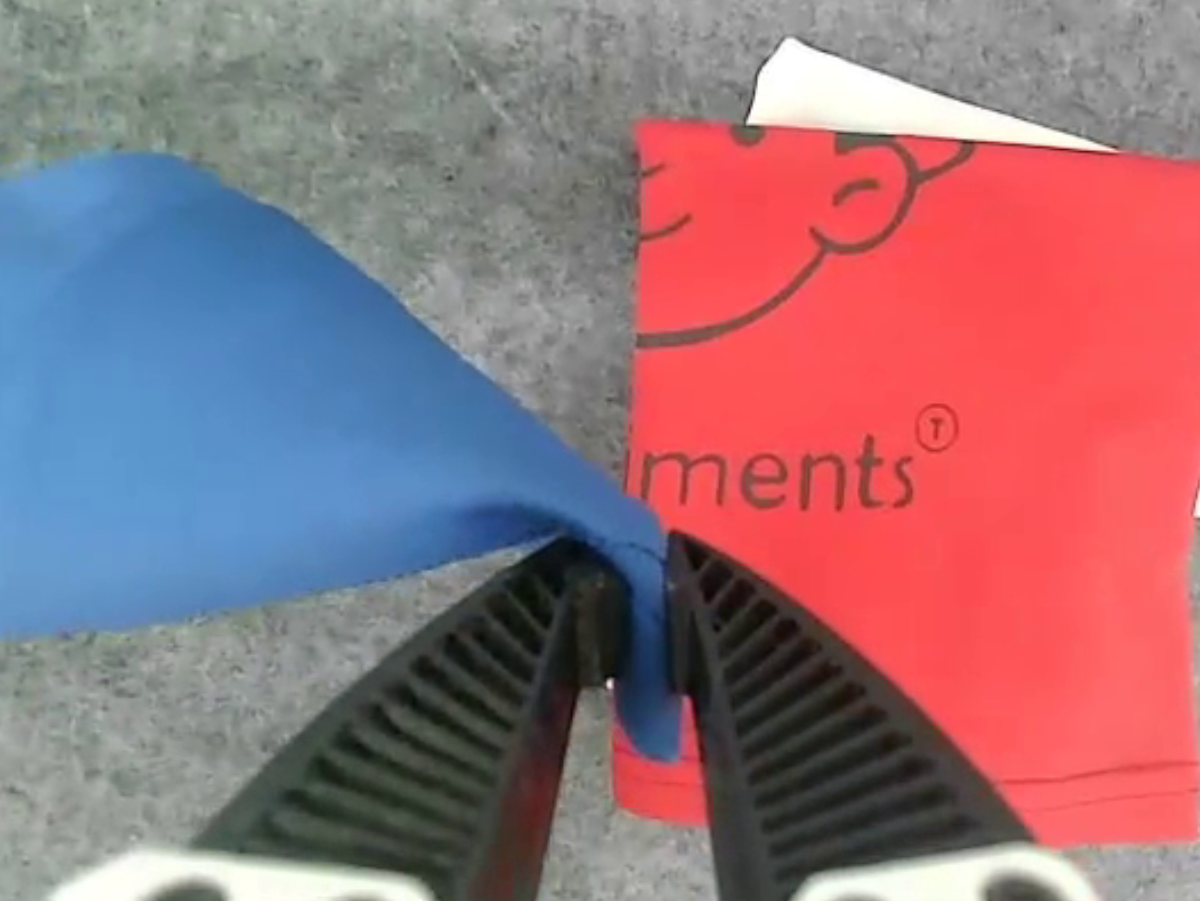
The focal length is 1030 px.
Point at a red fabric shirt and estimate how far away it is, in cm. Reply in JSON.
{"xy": [931, 363], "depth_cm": 24.6}
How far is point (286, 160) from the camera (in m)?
0.241
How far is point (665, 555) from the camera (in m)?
0.134
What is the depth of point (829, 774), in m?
0.091
